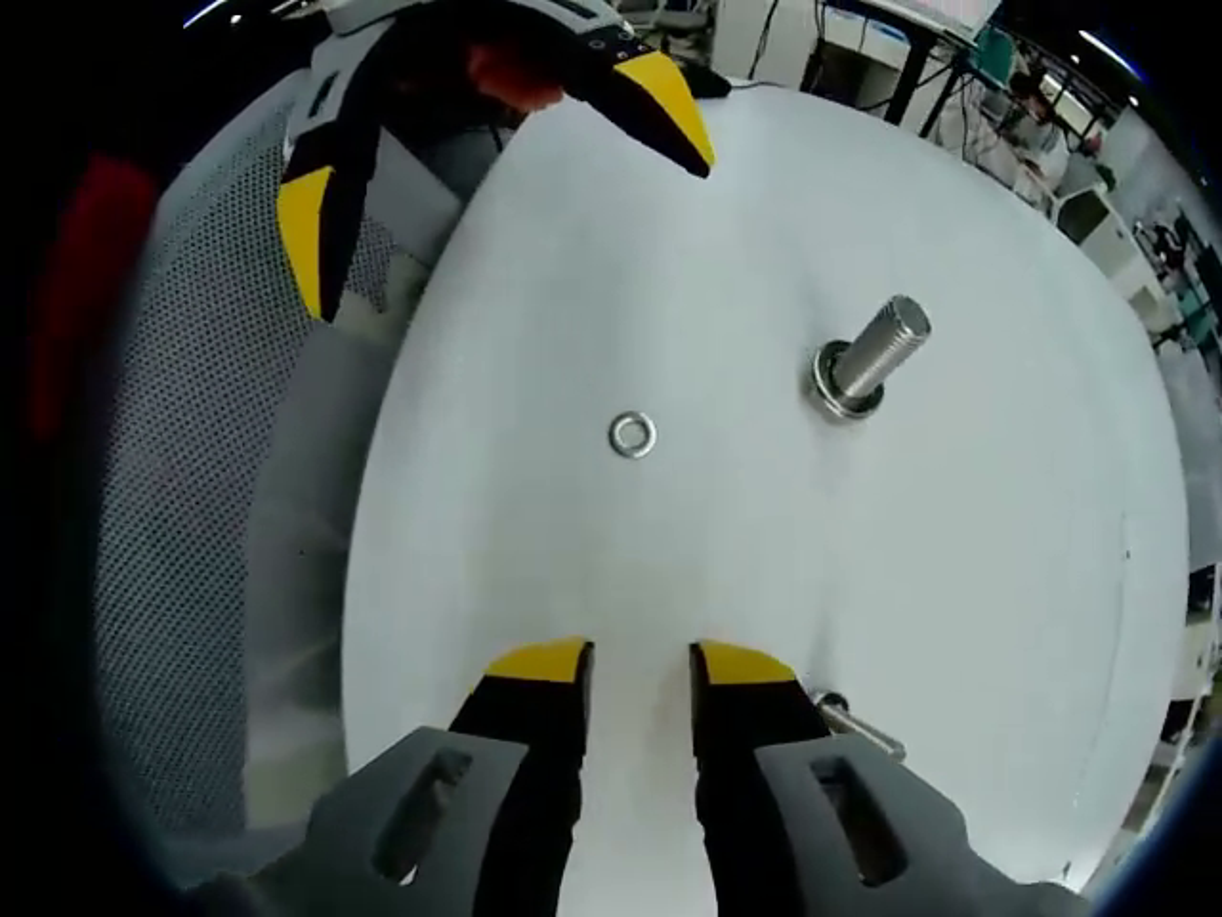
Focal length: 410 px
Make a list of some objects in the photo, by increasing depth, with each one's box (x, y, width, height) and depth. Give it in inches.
1. large metal bolt: [808, 690, 99, 72]; 4.8 in
2. large metal bolt: [811, 296, 121, 124]; 5.5 in
3. silver metal ring: [607, 411, 50, 47]; 6.4 in

